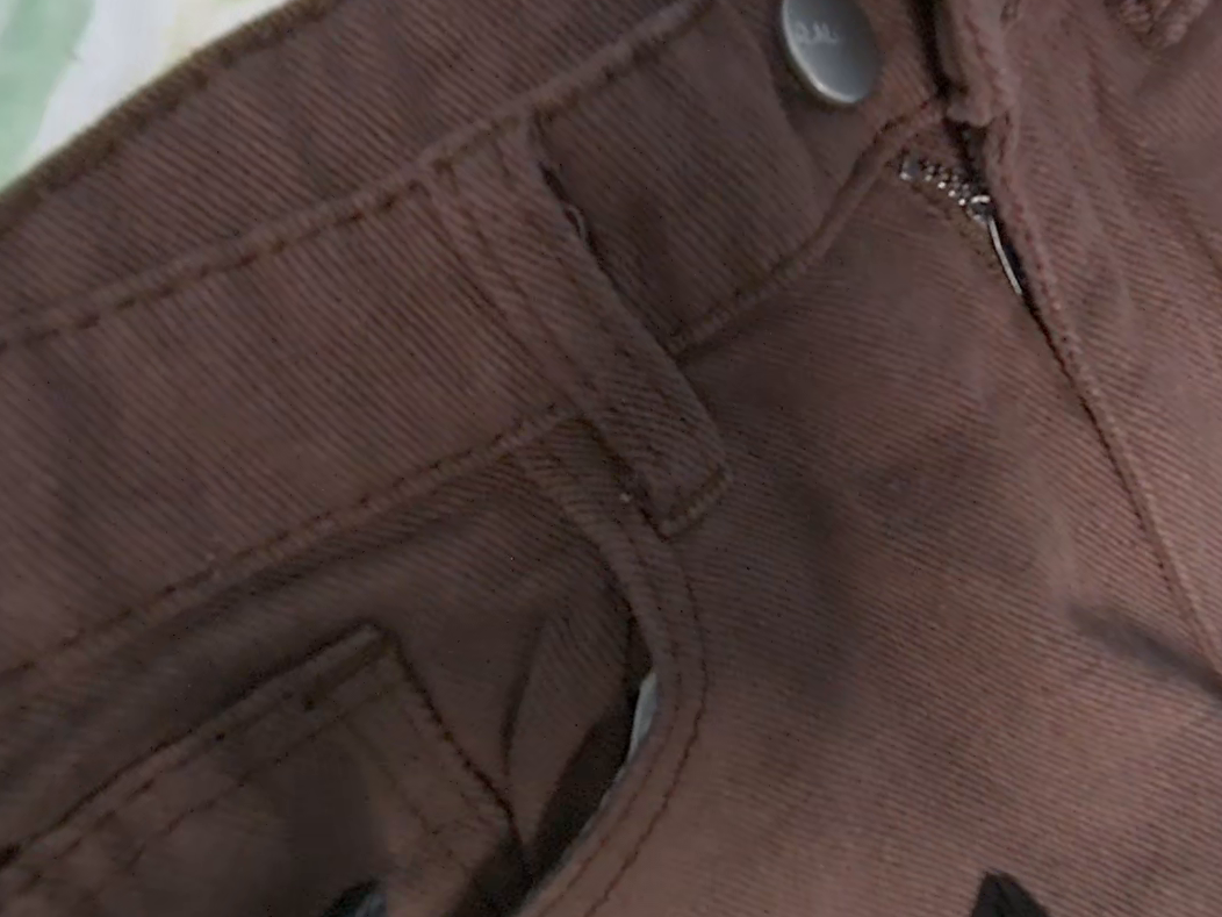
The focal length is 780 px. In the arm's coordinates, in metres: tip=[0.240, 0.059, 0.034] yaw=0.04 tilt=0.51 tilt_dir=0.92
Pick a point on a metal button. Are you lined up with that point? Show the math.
Metal button: at (828, 35)
Spot straight below the gripper: (650, 873)
Offset right in the image: about 0.030 m
Offset up in the image: about 0.105 m
Image right, in the arm's axes = (cos(yaw), sin(yaw)) = (cos(0.04), sin(0.04)) = (0.999, 0.040)
Image up, in the arm's axes = (-sin(yaw), cos(yaw)) = (-0.040, 0.999)
Move = offset right * image right + offset up * image up = 0.030 * (0.999, 0.040) + 0.105 * (-0.040, 0.999) = (0.026, 0.106) m
New position = tip + move = (0.240, 0.059) + (0.026, 0.106) = (0.266, 0.165) m
Distance to move = sqrt(0.026^2 + 0.106^2) = 0.109 m
Lined up (within 0.02 m)? 0.109 >= 0.02, so no
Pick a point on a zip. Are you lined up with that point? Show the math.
Zip: at (962, 186)
Spot straight below the gripper: (650, 873)
Offset right in the image: about 0.054 m
Offset up in the image: about 0.087 m
Image right, in the arm's axes = (cos(yaw), sin(yaw)) = (cos(0.04), sin(0.04)) = (0.999, 0.040)
Image up, in the arm's axes = (-sin(yaw), cos(yaw)) = (-0.040, 0.999)
Move = offset right * image right + offset up * image up = 0.054 * (0.999, 0.040) + 0.087 * (-0.040, 0.999) = (0.050, 0.089) m
New position = tip + move = (0.240, 0.059) + (0.050, 0.089) = (0.290, 0.148) m
Distance to move = sqrt(0.050^2 + 0.089^2) = 0.102 m
Lined up (within 0.02 m)? 0.102 >= 0.02, so no
